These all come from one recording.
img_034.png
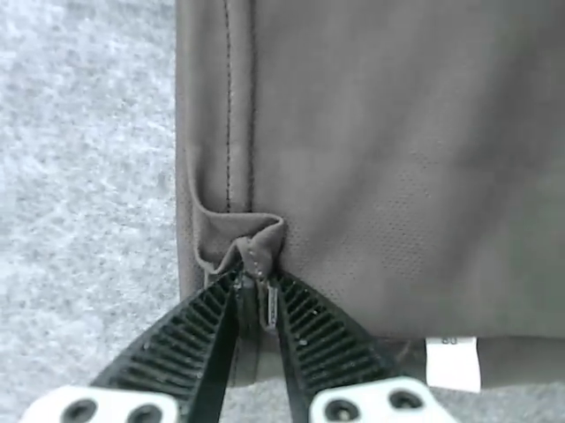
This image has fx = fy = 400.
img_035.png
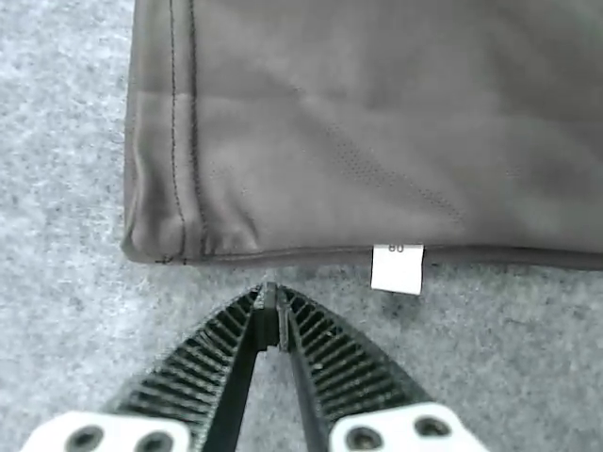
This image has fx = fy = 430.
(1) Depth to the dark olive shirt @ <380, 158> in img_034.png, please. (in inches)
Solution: It's roughly 4.4 in from the lens.
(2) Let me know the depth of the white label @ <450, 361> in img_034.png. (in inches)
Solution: I'd say 5.0 in.
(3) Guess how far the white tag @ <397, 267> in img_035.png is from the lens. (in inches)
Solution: I'd estimate 5.0 in.
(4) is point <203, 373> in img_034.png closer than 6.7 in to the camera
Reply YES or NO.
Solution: YES
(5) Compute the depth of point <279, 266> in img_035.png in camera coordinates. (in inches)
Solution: I'd say 5.4 in.
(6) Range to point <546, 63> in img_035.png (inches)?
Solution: Point <546, 63> in img_035.png sits about 5.5 in away.
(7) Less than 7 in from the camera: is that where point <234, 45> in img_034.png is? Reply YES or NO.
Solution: YES
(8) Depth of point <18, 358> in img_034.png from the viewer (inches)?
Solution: I'd estimate 5.4 in.
